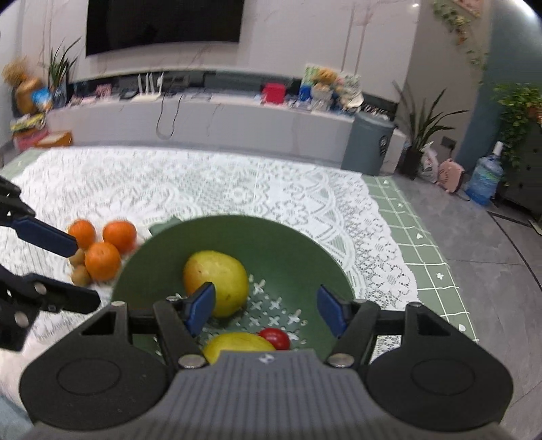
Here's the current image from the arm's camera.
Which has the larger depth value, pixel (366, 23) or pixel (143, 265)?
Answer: pixel (366, 23)
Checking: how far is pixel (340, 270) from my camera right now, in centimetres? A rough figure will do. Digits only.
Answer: 22
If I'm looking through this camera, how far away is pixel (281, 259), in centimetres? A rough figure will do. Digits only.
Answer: 27
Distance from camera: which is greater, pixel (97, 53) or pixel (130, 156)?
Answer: pixel (97, 53)
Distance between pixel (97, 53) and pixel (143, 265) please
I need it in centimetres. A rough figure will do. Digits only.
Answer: 206
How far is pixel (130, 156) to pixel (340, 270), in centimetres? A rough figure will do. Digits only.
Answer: 53
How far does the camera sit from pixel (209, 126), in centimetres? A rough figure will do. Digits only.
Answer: 151
